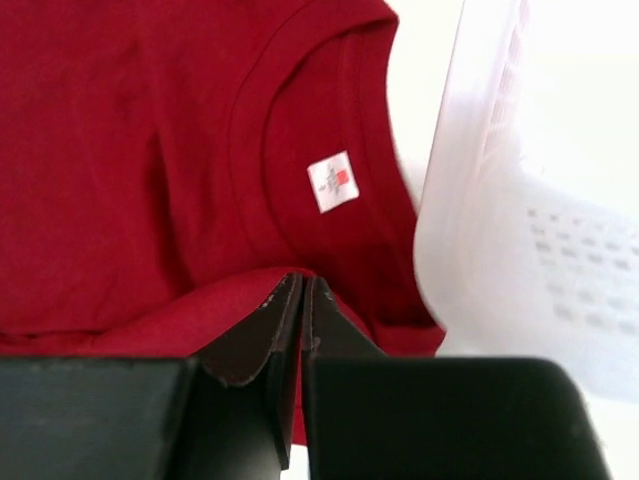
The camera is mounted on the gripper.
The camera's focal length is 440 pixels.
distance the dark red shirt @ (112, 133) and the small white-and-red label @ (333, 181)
139 mm
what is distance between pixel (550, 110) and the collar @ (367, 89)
89 mm
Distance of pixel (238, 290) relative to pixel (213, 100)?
108 mm
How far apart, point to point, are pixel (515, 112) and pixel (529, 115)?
7 mm
